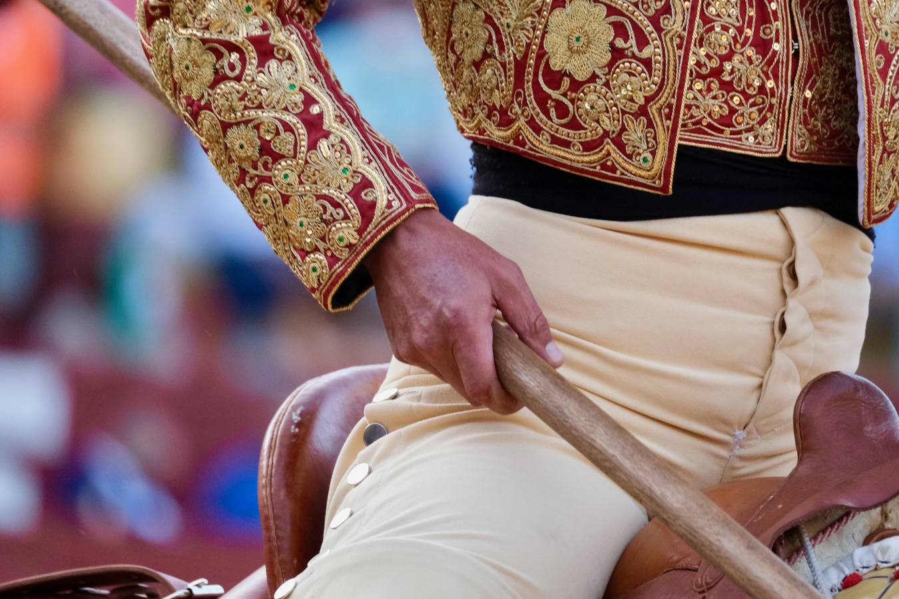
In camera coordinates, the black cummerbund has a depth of 1.24 metres.
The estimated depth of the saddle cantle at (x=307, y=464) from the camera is 1.44 metres.
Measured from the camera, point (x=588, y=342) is 1.23 metres away.
